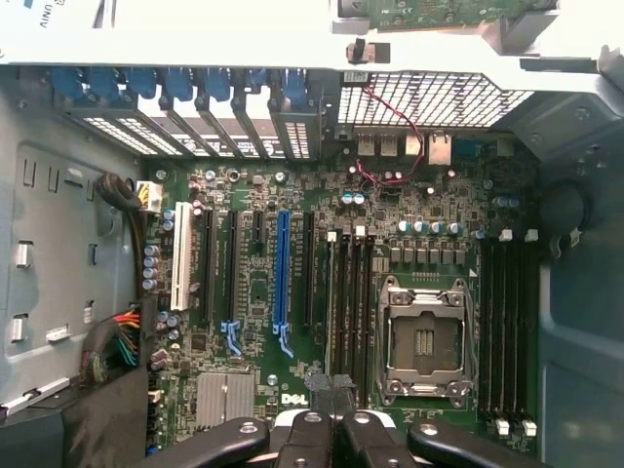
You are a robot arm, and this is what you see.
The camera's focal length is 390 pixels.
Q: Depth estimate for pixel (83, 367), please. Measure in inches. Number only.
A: 9.7
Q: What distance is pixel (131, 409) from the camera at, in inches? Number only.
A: 10.4
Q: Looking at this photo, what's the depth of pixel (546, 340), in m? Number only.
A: 0.299
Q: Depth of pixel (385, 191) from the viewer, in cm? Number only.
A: 31.2
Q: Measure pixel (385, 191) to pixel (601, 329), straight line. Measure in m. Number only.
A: 0.173
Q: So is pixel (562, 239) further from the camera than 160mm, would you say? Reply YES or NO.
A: YES
